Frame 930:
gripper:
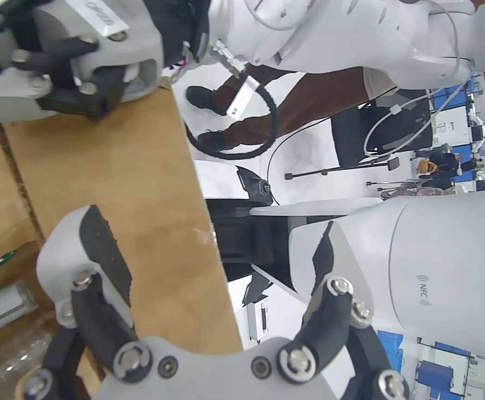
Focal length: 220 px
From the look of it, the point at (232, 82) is 1068 mm from the camera.
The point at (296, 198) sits 1796 mm from the camera.
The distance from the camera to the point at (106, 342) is 58 mm.
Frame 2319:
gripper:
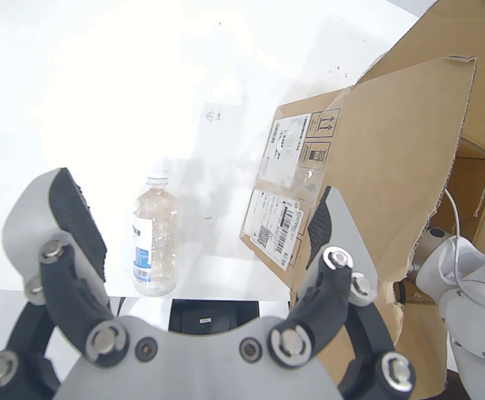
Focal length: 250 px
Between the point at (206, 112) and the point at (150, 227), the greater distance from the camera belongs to the point at (206, 112).
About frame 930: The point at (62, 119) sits 136 mm from the camera.
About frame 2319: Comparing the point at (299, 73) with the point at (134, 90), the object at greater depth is the point at (299, 73).
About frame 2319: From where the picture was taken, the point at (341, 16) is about 425 mm away.
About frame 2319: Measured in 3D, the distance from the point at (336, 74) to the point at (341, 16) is 100 mm.
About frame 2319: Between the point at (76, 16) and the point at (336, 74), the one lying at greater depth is the point at (336, 74).
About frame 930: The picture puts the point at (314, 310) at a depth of 80 mm.
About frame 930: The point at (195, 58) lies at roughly 172 mm from the camera.
